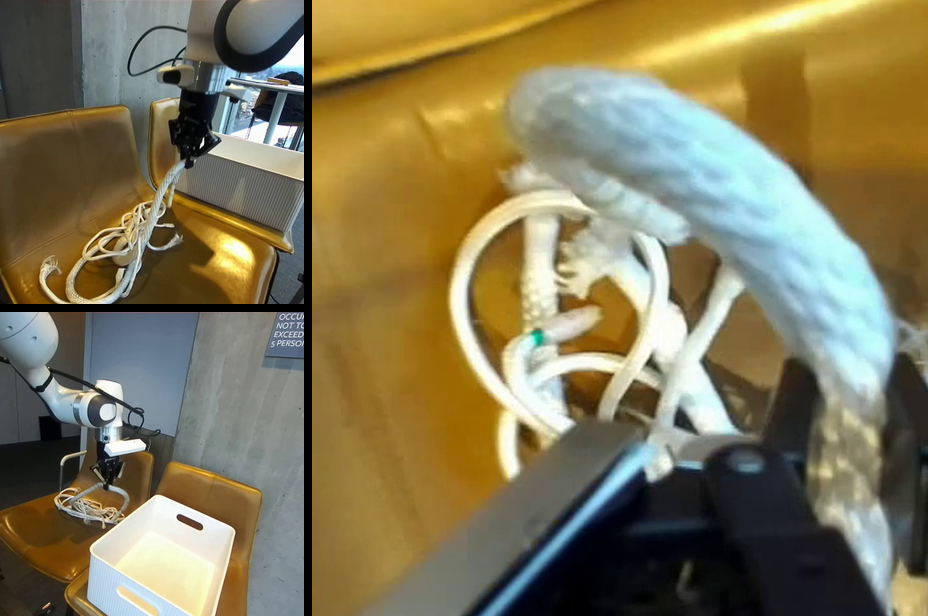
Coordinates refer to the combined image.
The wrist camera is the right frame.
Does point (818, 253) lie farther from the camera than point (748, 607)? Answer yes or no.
yes
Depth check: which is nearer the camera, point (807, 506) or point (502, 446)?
Point (807, 506) is nearer.
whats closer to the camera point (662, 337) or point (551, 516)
Point (551, 516) is the nearer one.
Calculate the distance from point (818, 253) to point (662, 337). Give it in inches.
Roughly 7.4 in in a straight line.
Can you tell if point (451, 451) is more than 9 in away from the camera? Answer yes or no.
yes
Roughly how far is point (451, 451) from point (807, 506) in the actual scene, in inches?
About 10.6 in apart.
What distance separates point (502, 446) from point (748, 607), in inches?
Straight line: 10.6 in.
